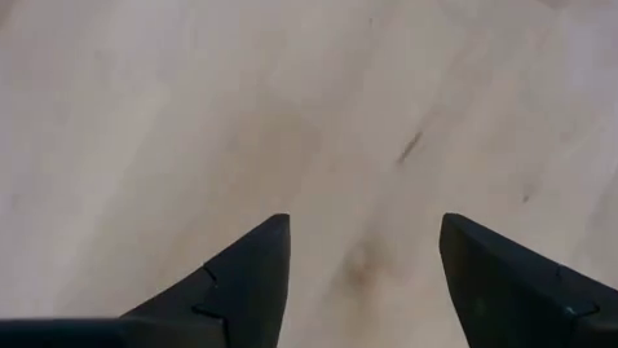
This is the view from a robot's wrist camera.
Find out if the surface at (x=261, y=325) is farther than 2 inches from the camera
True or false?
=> True
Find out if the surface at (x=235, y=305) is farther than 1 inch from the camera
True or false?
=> True
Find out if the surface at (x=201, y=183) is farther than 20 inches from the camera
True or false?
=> False
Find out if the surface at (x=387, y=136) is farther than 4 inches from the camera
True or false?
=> True
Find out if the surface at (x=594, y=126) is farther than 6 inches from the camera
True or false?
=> True
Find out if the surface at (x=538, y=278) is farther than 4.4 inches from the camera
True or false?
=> False
